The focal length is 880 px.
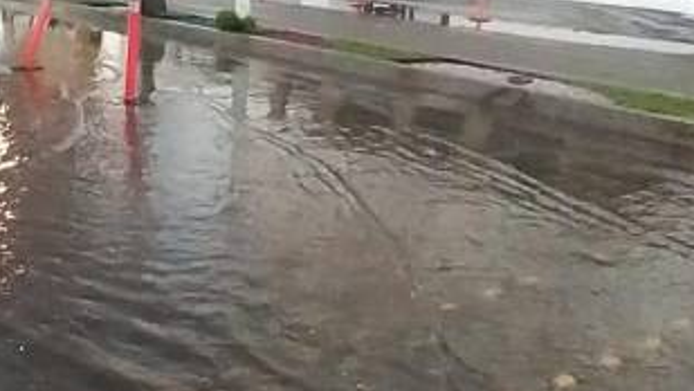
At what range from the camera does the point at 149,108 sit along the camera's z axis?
31.1 ft

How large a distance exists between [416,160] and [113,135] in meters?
2.79

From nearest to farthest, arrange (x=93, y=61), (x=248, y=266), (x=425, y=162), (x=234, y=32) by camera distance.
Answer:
(x=248, y=266) → (x=425, y=162) → (x=93, y=61) → (x=234, y=32)

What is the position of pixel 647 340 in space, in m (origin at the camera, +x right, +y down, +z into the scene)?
(1.45, 0.72, 4.90)

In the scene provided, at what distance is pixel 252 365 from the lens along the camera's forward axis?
4.12 m

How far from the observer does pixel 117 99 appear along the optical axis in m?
9.84

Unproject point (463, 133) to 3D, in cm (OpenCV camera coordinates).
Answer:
(111, -63, 941)

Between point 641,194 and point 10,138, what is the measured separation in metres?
5.40

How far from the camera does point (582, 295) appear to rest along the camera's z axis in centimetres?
540

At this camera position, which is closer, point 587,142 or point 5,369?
point 5,369

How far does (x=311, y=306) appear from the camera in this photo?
4846 millimetres

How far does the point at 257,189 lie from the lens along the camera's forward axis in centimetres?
687

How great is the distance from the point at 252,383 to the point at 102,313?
1007 mm

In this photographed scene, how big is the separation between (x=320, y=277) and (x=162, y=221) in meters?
1.29

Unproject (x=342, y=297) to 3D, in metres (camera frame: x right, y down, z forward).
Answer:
(-0.05, 0.56, 5.02)

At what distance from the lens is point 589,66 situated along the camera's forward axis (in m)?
13.6

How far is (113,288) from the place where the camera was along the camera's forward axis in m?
4.79

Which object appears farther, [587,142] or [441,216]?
[587,142]

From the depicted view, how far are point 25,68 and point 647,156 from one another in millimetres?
7572

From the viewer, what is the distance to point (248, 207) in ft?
21.0

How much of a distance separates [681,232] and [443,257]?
1940 millimetres

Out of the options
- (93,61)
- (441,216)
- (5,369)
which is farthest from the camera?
(93,61)
